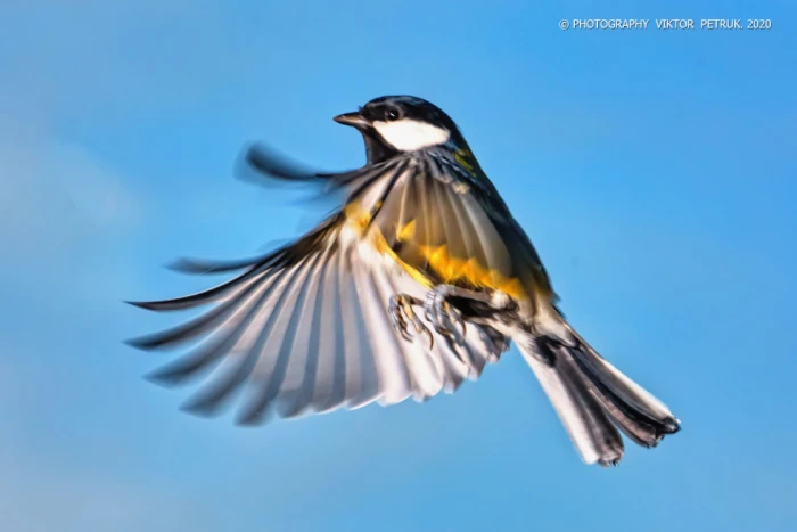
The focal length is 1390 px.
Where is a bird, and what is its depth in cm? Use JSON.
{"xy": [394, 296], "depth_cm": 41.9}
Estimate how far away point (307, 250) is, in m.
0.423
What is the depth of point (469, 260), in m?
0.380
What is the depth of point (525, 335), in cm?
40.6
